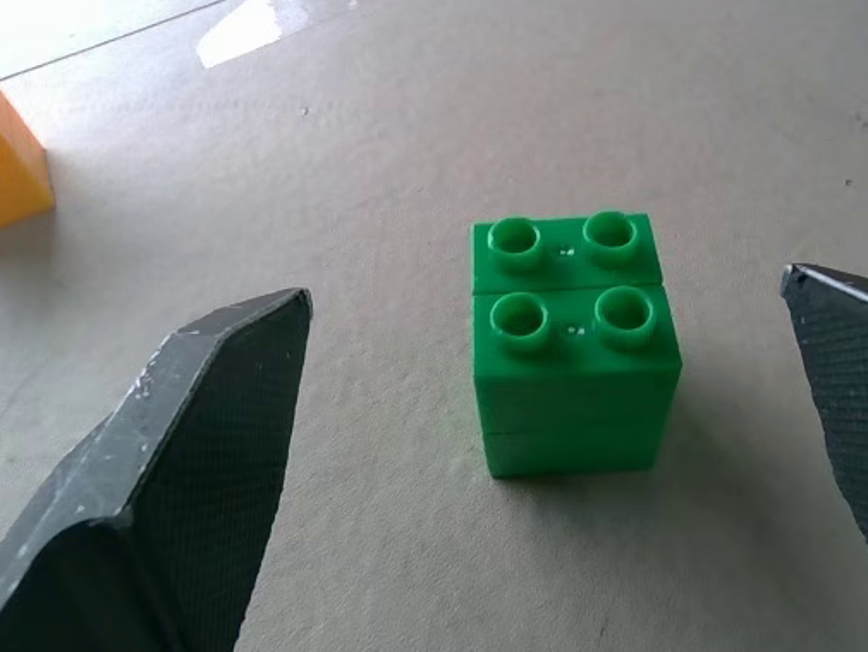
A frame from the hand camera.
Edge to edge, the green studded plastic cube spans 32 millimetres.
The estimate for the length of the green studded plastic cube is 48 millimetres.
